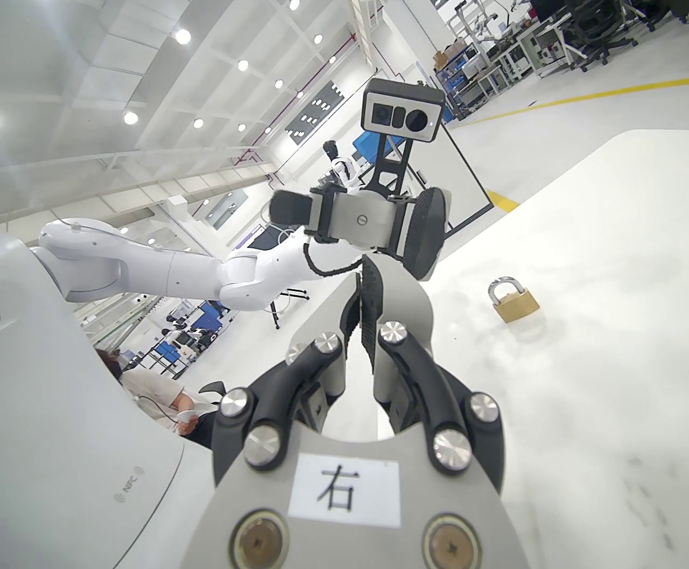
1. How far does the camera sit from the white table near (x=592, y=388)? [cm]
21 centimeters
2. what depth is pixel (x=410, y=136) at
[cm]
22 centimeters
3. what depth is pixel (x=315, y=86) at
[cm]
577 centimeters
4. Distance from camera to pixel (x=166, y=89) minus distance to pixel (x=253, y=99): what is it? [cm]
-186 centimeters
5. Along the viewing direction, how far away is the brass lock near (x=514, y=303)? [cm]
31 centimeters
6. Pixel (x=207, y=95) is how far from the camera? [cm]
424 centimeters
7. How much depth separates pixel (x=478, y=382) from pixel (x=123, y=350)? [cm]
422 centimeters
